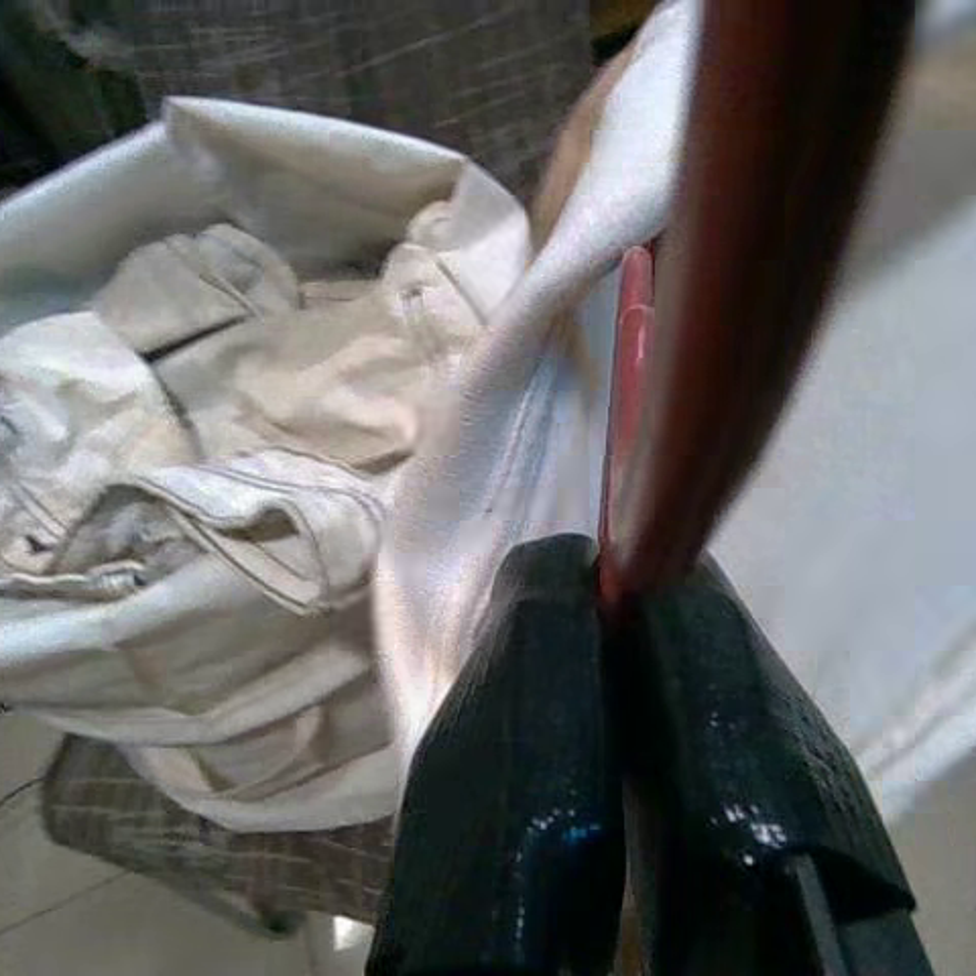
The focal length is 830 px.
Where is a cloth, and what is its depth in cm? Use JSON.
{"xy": [120, 513], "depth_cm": 35.6}
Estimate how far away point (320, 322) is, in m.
0.494
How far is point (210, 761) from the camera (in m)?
0.459
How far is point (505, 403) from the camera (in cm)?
11.6
